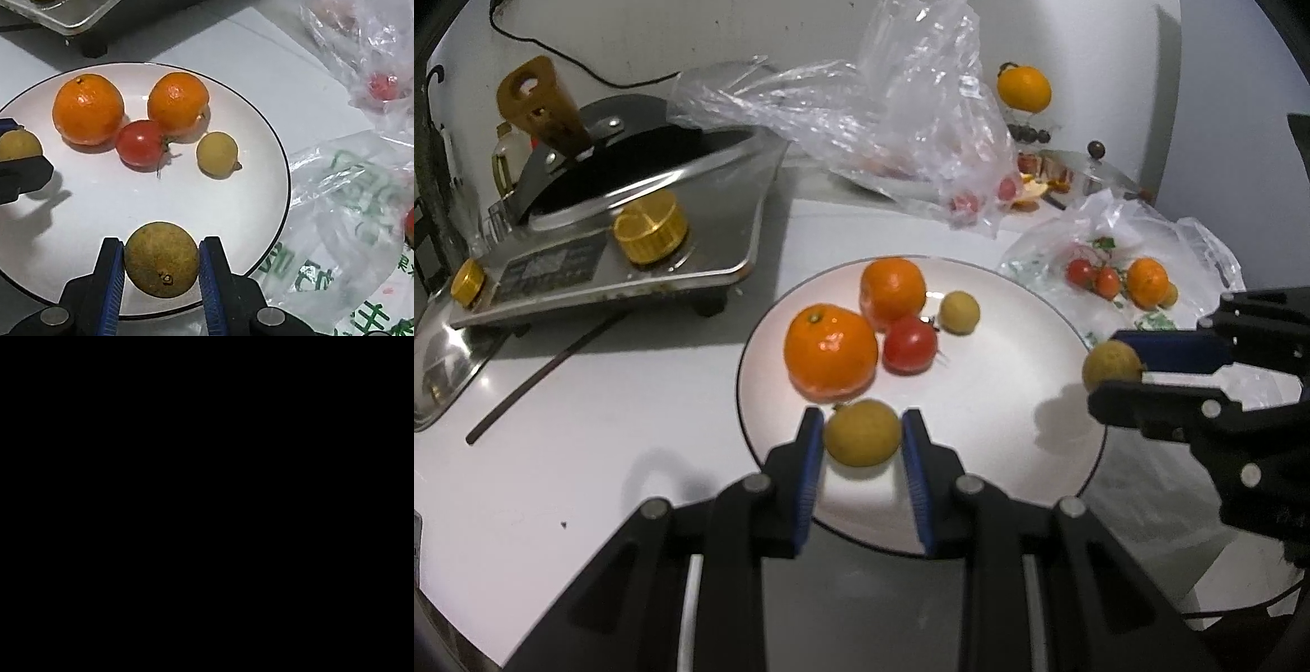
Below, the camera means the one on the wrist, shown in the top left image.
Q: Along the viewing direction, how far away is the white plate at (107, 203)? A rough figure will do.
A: about 195 mm
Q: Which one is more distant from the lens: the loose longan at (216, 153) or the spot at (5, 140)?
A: the loose longan at (216, 153)
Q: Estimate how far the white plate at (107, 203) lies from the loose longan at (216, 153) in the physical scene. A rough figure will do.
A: about 67 mm
